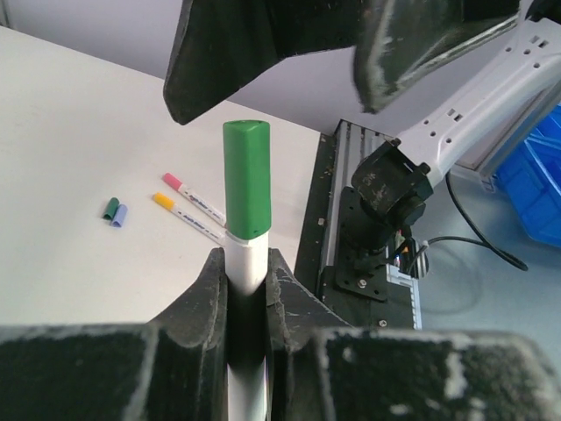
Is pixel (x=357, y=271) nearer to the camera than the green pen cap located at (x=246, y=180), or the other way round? The closer one is the green pen cap located at (x=246, y=180).
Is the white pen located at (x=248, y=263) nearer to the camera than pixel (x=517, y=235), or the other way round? The closer one is the white pen located at (x=248, y=263).
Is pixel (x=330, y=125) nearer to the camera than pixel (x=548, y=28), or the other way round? The closer one is pixel (x=548, y=28).
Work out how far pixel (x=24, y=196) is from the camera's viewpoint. Looks like 438 mm.
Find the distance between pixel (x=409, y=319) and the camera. The camera is 476 mm from pixel (x=409, y=319).
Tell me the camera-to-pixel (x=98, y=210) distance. I'd say 456 mm.
